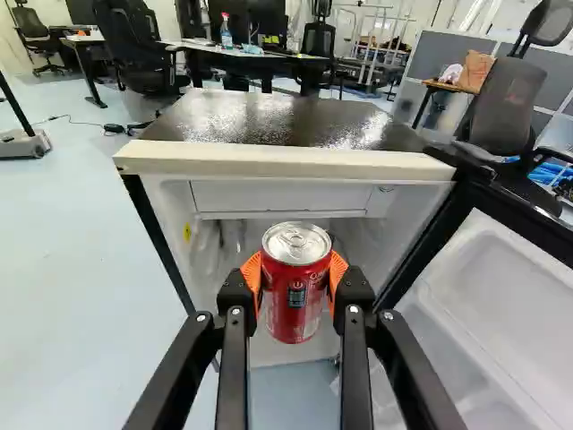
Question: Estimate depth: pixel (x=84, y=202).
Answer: 131.1 centimeters

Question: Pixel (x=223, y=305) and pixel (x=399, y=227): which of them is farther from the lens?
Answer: pixel (x=399, y=227)

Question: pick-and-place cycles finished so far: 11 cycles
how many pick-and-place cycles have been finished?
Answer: 11 cycles have been finished so far.

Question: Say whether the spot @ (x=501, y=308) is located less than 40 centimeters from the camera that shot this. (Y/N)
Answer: Y

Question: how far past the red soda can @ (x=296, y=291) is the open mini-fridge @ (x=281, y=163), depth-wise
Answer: 9.7 centimeters

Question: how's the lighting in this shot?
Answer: bright indoor light

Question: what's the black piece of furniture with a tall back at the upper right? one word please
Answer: chair

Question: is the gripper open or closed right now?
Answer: closed around something

